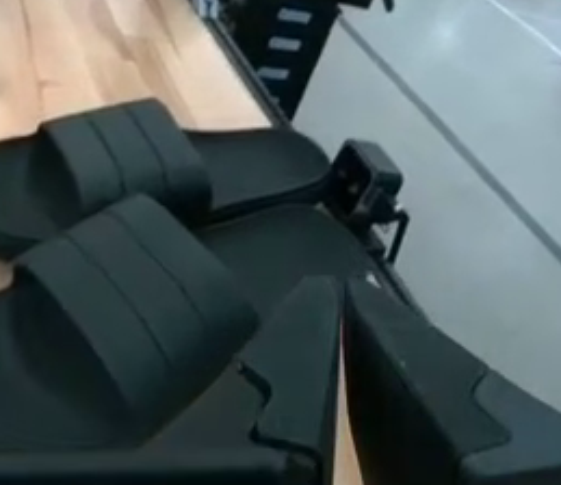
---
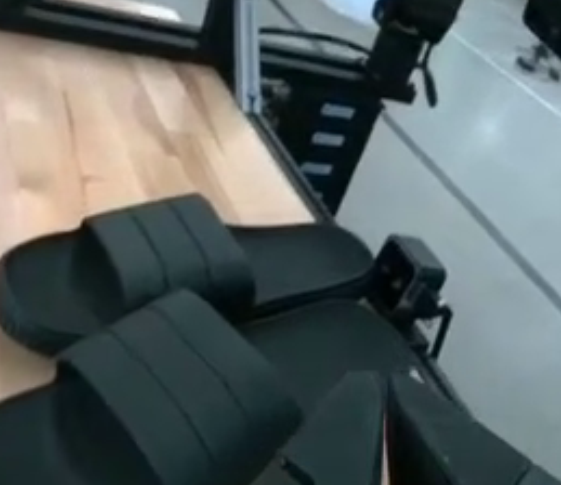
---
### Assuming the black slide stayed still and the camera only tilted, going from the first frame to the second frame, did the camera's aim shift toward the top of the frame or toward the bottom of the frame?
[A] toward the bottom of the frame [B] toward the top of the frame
[B] toward the top of the frame

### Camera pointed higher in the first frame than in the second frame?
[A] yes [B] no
[B] no

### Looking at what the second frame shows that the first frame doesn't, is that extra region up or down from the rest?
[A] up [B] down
[A] up

